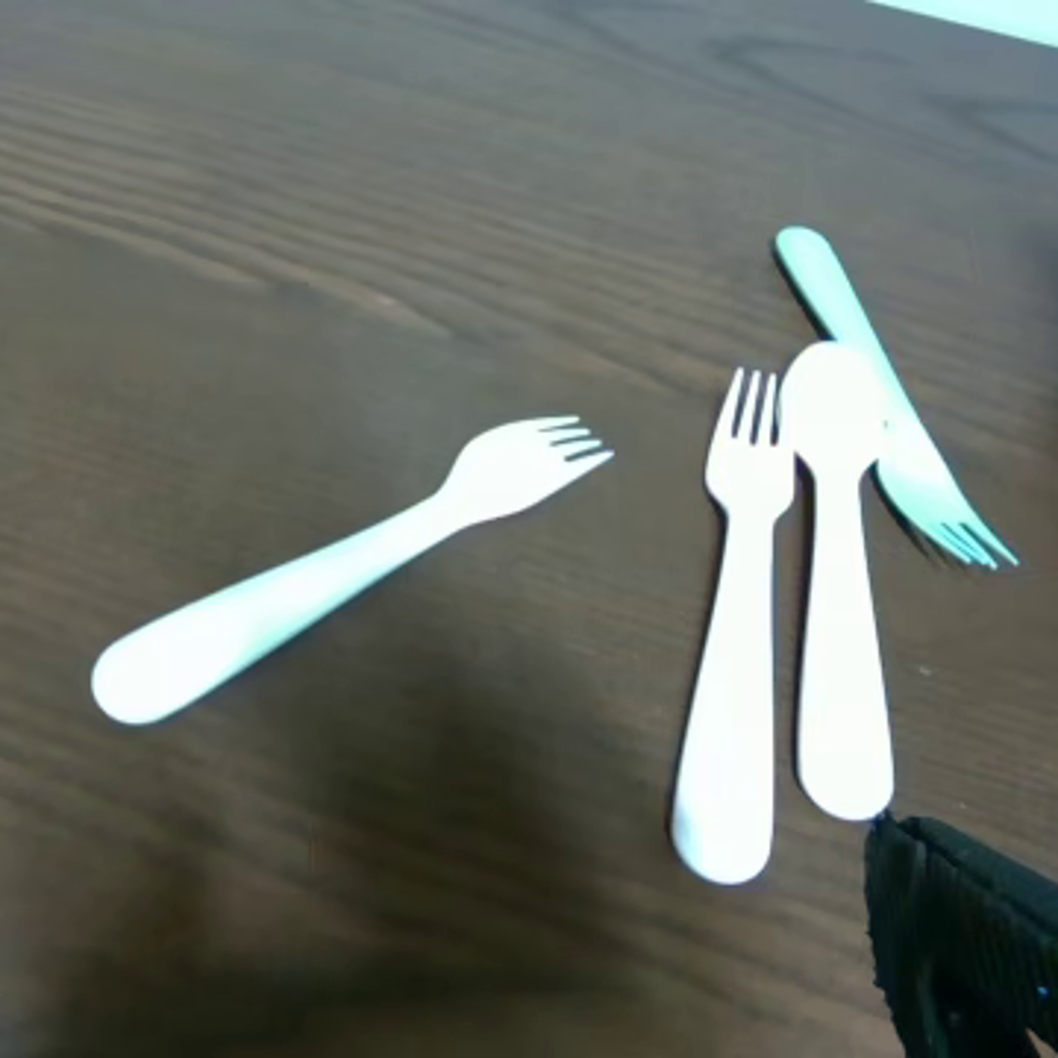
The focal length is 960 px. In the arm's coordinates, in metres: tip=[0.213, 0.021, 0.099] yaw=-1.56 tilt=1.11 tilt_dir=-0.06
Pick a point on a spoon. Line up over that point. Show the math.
Spoon: at (830, 392)
Going straight down, the gripper lands at: (317, 1050)
Error right in the image: about 0.149 m
Error up in the image: about 0.188 m
Image right, in the arm's axes = (cos(yaw), sin(yaw)) = (cos(-1.56), sin(-1.56)) = (0.011, -1.000)
Image up, in the arm's axes = (-sin(yaw), cos(yaw)) = (1.000, 0.011)
Move = error right * image right + error up * image up = 0.149 * (0.011, -1.000) + 0.188 * (1.000, 0.011) = (0.190, -0.147) m
Goal = tip + move = (0.213, 0.021) + (0.190, -0.147) = (0.403, -0.126) m
Length of the move = sqrt(0.190^2 + (-0.147)^2) = 0.240 m
Lined up to begin with (within 0.02 m)? 0.240 >= 0.02, so no
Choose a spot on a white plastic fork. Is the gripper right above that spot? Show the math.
White plastic fork: at (530, 456)
Going straight down, the gripper lands at: (317, 1050)
Error right in the image: about 0.049 m
Error up in the image: about 0.148 m
Image right, in the arm's axes = (cos(yaw), sin(yaw)) = (cos(-1.56), sin(-1.56)) = (0.011, -1.000)
Image up, in the arm's axes = (-sin(yaw), cos(yaw)) = (1.000, 0.011)
Move = error right * image right + error up * image up = 0.049 * (0.011, -1.000) + 0.148 * (1.000, 0.011) = (0.149, -0.047) m
Goal = tip + move = (0.213, 0.021) + (0.149, -0.047) = (0.362, -0.026) m
Length of the move = sqrt(0.149^2 + (-0.047)^2) = 0.156 m
Lined up (within 0.02 m)? 0.156 >= 0.02, so no
